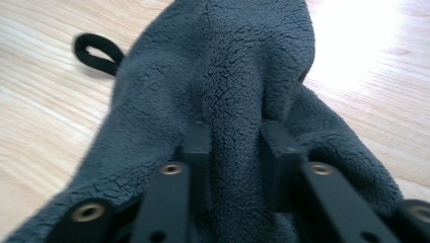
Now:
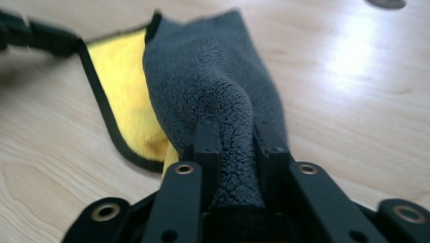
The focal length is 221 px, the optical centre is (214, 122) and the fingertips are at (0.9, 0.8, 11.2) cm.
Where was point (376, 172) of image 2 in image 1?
[427, 166]
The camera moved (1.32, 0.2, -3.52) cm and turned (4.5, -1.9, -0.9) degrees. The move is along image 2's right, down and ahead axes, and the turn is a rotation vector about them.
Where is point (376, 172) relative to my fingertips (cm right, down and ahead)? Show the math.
Match in image 1: (427, 166)
Lens distortion: small
Without the rotation = (427, 166) rotated by (-4.5, 1.9, 0.9) degrees = (445, 190)
Disparity in x = 445 - 376 = 69 px
Pixels from centre = 445 - 214 = 231 px
Depth = (focal length * move right - pixels from centre * move ahead) / disparity = (221 * 1.32 - 231 * (-3.52)) / 69 = (291.72 - (-813.12)) / 69 = 1104.84 / 69 = 16.0 cm
Right of the camera ≈ 12.0 cm
Down from the camera ≈ 3.7 cm
From the fingertips = (right, down, depth) - fingertips = (12.0, 3.7, 16.0) - (0.9, 0.8, 11.2) = (11.1, 2.9, 4.8) cm
Between the fingers? no
